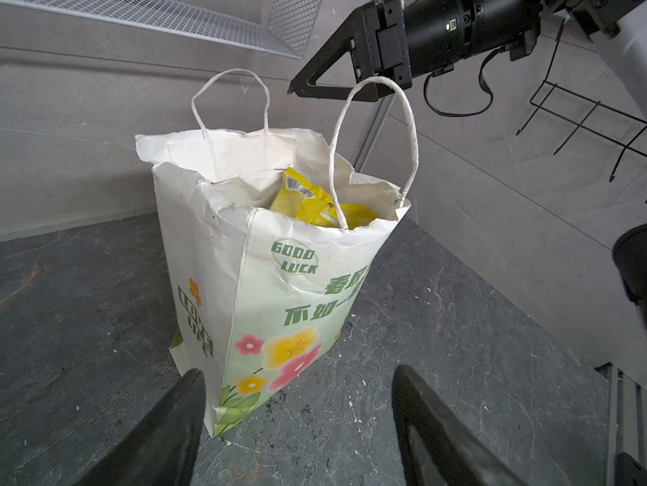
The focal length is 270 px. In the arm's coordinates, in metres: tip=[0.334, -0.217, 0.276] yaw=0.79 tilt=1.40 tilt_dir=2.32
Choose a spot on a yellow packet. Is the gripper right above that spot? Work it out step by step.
Yellow packet: pixel (300, 201)
Going straight down, the gripper lands: below the picture
Error right in the picture ≈ 0.020 m
Error up in the picture ≈ 0.221 m
Picture right, in the arm's axes = (cos(yaw), sin(yaw)) = (cos(0.79), sin(0.79)) = (0.704, 0.710)
Picture up, in the arm's axes = (-sin(yaw), cos(yaw)) = (-0.710, 0.704)
Move = error right × picture right + error up × picture up = 0.020 × (0.704, 0.710) + 0.221 × (-0.710, 0.704) = (-0.143, 0.170) m
New position = tip + move = (0.334, -0.217) + (-0.143, 0.170) = (0.191, -0.047) m
Distance to move = √((-0.143)² + 0.170²) = 0.222 m
Lined up (within 0.02 m)? 0.222 ≥ 0.02, so no
